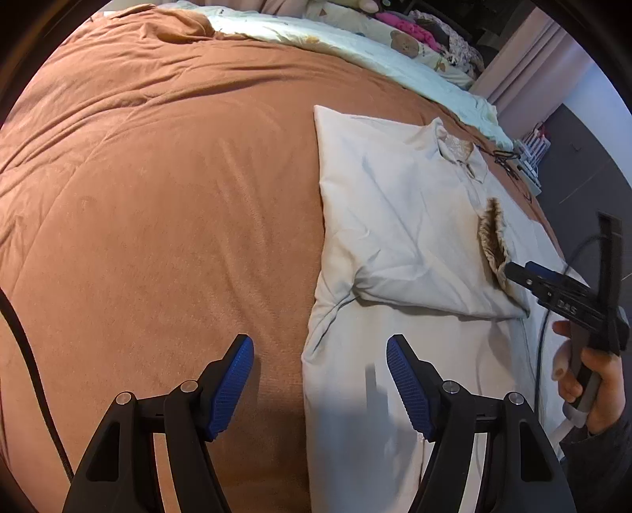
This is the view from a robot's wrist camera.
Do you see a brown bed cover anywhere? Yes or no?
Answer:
Yes
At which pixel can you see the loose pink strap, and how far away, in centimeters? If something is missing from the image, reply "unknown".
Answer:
unknown
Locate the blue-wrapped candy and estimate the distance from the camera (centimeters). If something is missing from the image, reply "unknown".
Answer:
unknown
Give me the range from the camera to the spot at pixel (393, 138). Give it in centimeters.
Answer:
About 28.7 cm from the camera.
